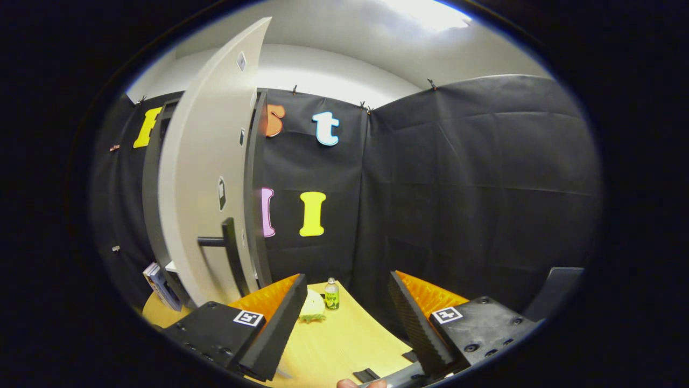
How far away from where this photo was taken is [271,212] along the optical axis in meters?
1.02

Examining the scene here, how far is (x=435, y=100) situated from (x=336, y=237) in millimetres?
1149

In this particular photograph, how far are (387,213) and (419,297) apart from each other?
95.0 cm

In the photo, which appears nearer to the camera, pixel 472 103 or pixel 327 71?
pixel 472 103

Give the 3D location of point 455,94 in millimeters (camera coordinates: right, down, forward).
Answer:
(487, -564, 551)

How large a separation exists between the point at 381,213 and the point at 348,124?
0.73 meters

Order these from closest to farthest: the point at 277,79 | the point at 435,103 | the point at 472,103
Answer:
1. the point at 472,103
2. the point at 435,103
3. the point at 277,79

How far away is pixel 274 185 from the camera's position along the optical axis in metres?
1.01

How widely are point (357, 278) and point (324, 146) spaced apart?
116.6 centimetres

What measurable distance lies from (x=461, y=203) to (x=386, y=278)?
72.9 centimetres

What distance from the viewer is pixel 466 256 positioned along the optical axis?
1.928ft

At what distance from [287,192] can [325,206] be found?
27.0 centimetres

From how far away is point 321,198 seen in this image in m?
1.14

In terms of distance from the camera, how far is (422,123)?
75.8 centimetres

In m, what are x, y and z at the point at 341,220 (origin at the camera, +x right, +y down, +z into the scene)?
(-0.057, 0.151, 1.215)

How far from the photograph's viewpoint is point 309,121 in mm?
1025

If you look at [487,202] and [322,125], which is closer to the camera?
[487,202]

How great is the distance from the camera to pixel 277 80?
884 mm

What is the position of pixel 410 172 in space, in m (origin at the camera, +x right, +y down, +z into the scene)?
(0.321, -0.172, 0.869)

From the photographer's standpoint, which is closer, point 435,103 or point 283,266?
point 435,103

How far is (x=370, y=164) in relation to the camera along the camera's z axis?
1170mm

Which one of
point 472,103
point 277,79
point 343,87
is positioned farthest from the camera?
point 343,87

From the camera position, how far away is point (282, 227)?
1.06 meters
